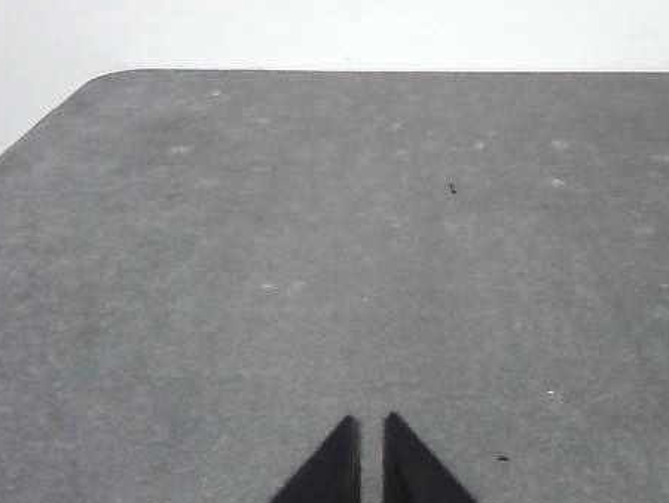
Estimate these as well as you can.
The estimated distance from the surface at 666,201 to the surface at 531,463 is 268 mm.
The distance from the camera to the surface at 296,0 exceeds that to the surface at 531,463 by 423 mm.
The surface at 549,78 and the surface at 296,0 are 268 mm apart.
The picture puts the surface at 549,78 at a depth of 690 mm.
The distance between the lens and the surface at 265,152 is 540 mm.
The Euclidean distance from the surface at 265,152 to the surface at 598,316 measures 296 mm.
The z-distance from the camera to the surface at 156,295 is 374 mm.
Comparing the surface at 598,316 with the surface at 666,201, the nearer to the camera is the surface at 598,316.
